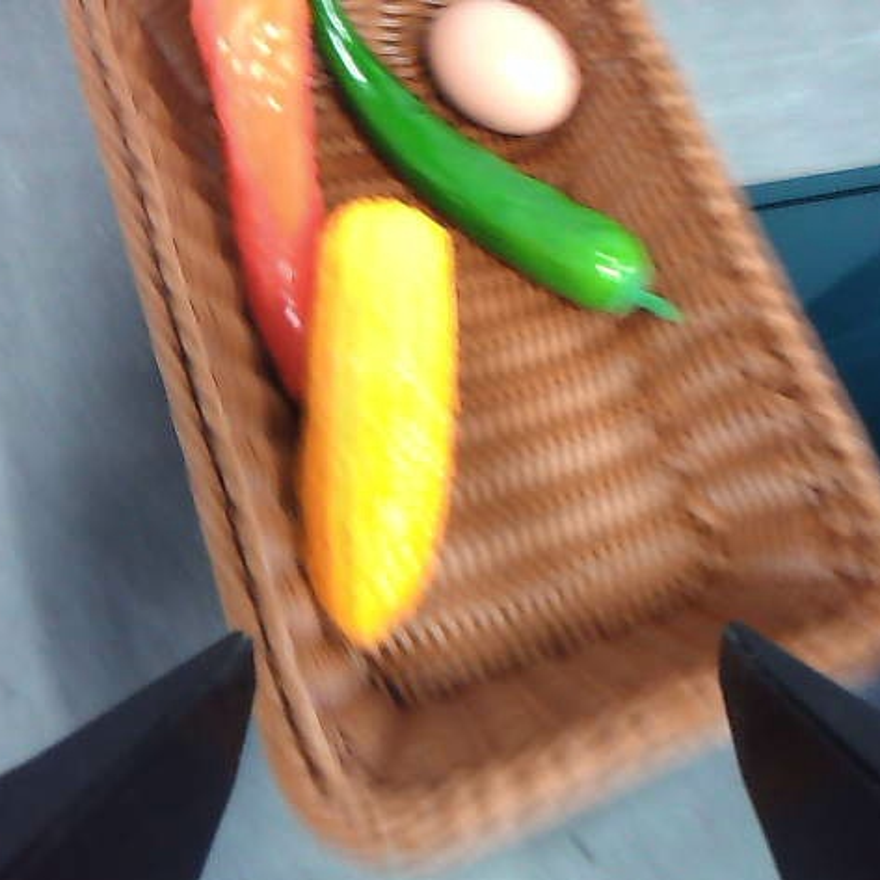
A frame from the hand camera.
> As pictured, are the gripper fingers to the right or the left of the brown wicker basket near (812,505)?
left
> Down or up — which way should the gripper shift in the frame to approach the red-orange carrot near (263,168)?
up
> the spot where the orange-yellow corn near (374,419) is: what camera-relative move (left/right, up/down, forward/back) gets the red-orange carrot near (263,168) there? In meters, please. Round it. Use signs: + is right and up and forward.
0.04, -0.08, -0.03
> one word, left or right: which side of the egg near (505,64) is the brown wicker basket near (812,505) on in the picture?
right
